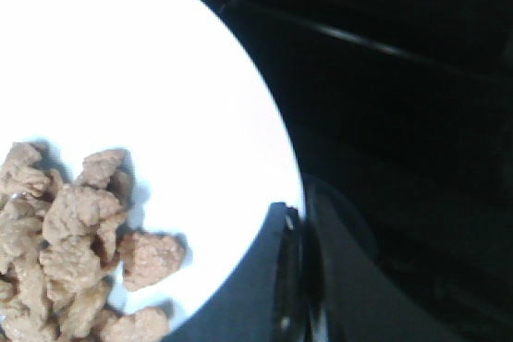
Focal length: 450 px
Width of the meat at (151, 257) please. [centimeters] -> About 1.9 cm
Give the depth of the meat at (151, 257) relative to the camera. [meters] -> About 0.135 m
